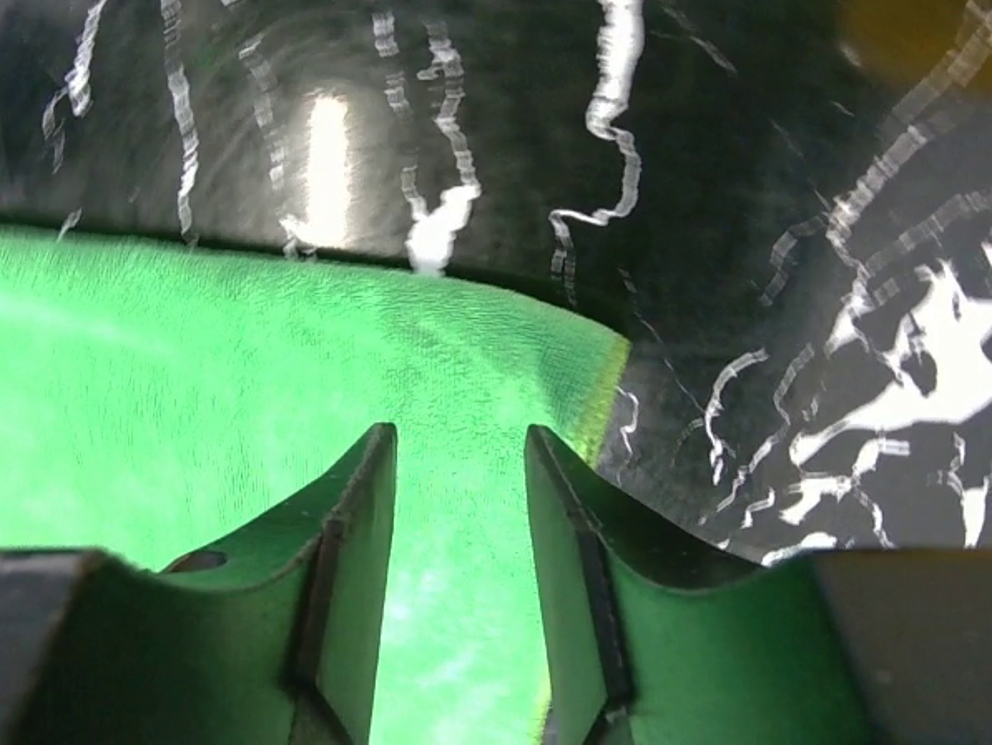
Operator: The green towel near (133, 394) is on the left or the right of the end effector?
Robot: Going by the photo, left.
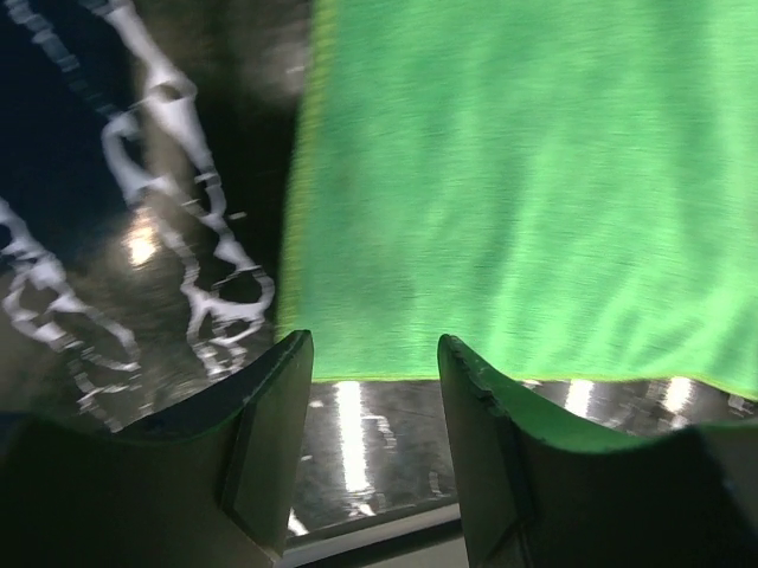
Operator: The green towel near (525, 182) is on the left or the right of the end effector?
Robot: Going by the photo, right.
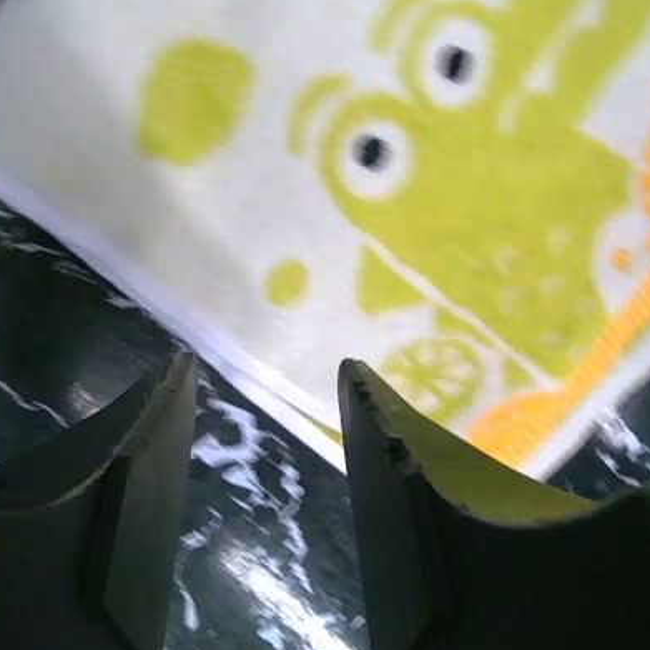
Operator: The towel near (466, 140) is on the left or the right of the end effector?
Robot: Going by the photo, right.
